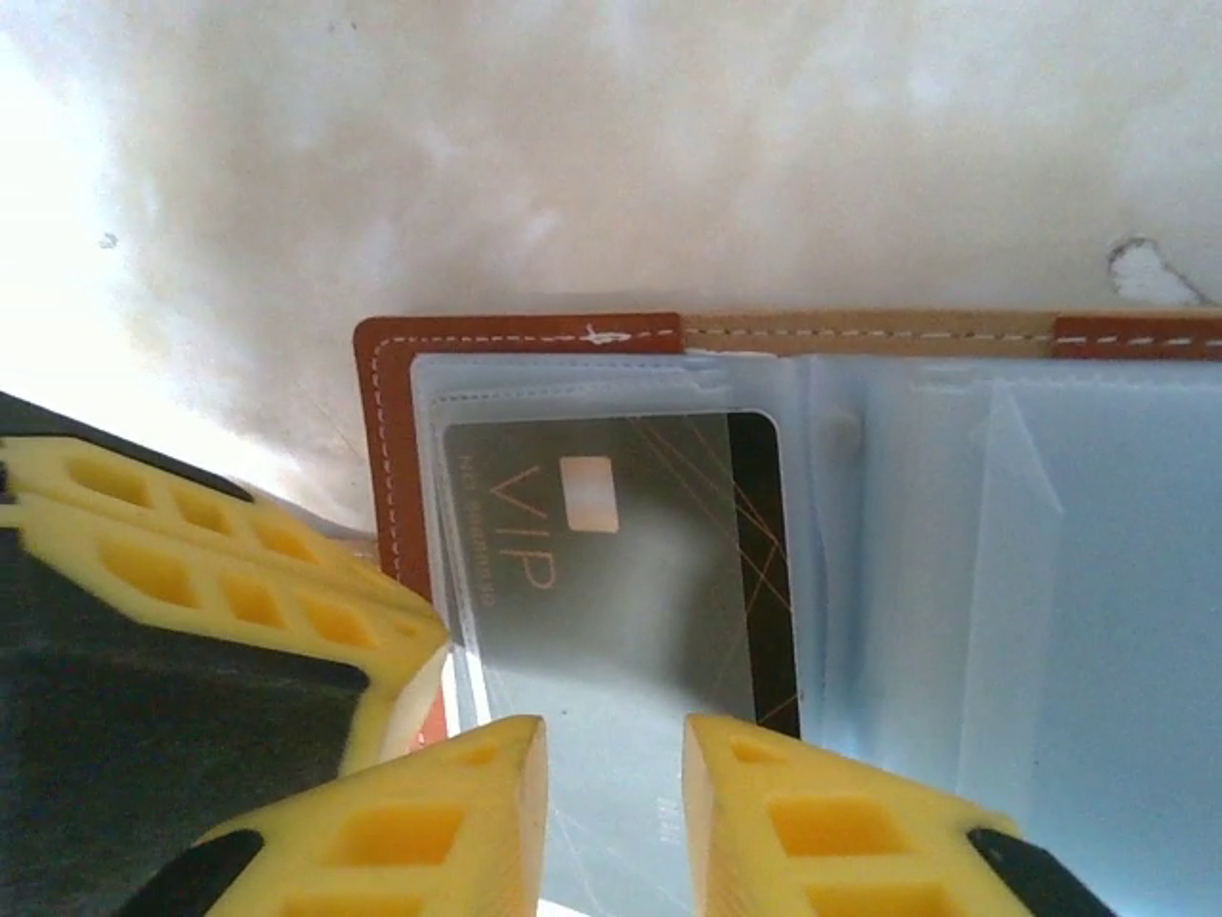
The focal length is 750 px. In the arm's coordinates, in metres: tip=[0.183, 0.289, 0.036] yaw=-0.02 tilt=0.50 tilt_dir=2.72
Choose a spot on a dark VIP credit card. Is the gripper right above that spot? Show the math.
Dark VIP credit card: at (621, 539)
Spot straight below the gripper: (667, 686)
Error right in the picture ≈ -0.008 m
Error up in the picture ≈ 0.021 m
Picture right, in the arm's axes = (cos(yaw), sin(yaw)) = (cos(-0.02), sin(-0.02)) = (1.000, -0.020)
Picture up, in the arm's axes = (-sin(yaw), cos(yaw)) = (0.020, 1.000)
Move = error right * picture right + error up * picture up = -0.008 * (1.000, -0.020) + 0.021 * (0.020, 1.000) = (-0.008, 0.021) m
Goal = tip + move = (0.183, 0.289) + (-0.008, 0.021) = (0.175, 0.310) m
Length of the move = sqrt((-0.008)^2 + 0.021^2) = 0.022 m
Lined up (within 0.02 m)? 0.022 >= 0.02, so no
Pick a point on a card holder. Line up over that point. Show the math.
Card holder: at (1003, 524)
Spot straight below the gripper: (667, 686)
Error right in the picture ≈ 0.039 m
Error up in the picture ≈ 0.031 m
Picture right, in the arm's axes = (cos(yaw), sin(yaw)) = (cos(-0.02), sin(-0.02)) = (1.000, -0.020)
Picture up, in the arm's axes = (-sin(yaw), cos(yaw)) = (0.020, 1.000)
Move = error right * picture right + error up * picture up = 0.039 * (1.000, -0.020) + 0.031 * (0.020, 1.000) = (0.040, 0.030) m
Goal = tip + move = (0.183, 0.289) + (0.040, 0.030) = (0.223, 0.319) m
Length of the move = sqrt(0.040^2 + 0.030^2) = 0.050 m
Lined up before the move (within 0.02 m)? 0.050 >= 0.02, so no
